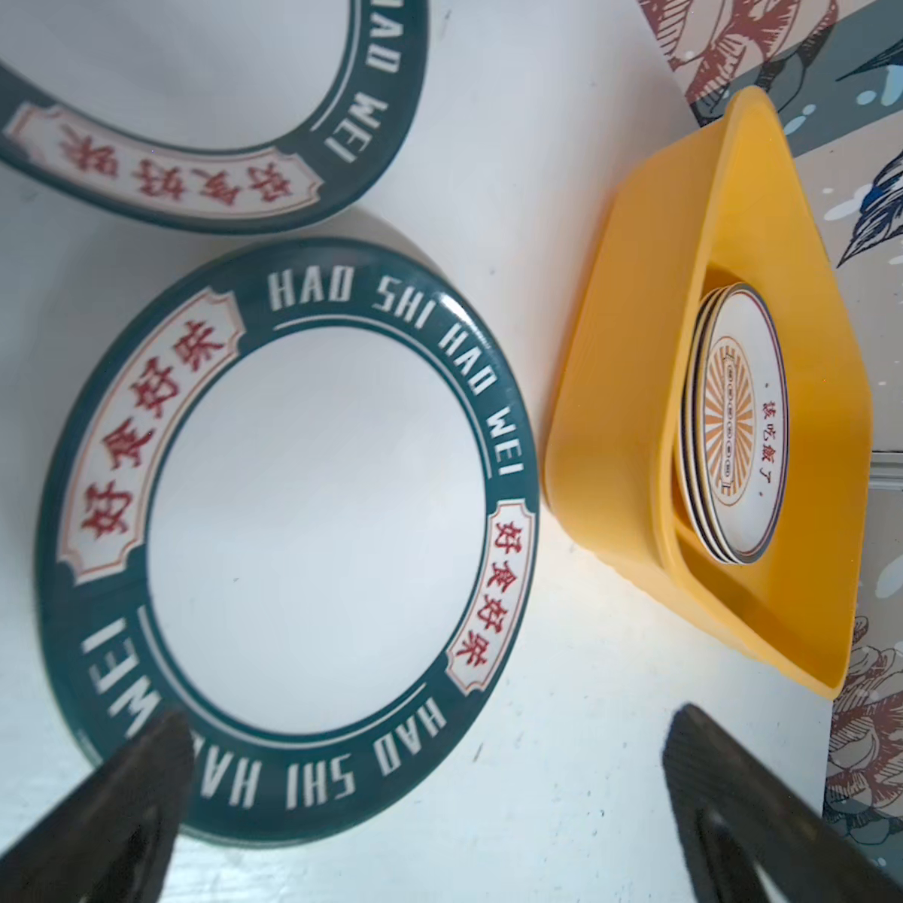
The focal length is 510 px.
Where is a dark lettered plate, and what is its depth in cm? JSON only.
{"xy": [302, 531], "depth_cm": 17.6}
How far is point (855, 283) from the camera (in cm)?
49.9
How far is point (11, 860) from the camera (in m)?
0.06
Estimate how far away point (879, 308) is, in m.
0.52
